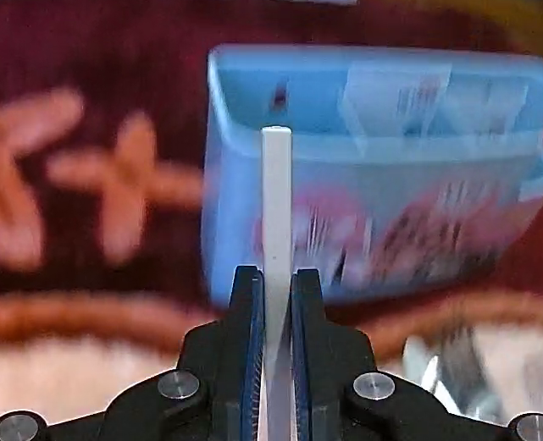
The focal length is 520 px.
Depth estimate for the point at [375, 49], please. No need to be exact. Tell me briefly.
Close to 0.45m.
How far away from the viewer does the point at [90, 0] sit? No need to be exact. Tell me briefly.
Depth: 0.43m.
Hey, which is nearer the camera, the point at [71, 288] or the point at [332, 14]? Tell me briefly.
Closer: the point at [71, 288]
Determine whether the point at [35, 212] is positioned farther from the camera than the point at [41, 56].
nope
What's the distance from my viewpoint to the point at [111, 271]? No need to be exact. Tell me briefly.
0.27m from the camera.
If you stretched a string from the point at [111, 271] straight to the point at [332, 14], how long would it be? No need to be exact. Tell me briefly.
About 0.34m, straight-line.
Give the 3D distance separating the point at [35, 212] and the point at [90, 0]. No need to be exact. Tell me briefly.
0.25m or so.
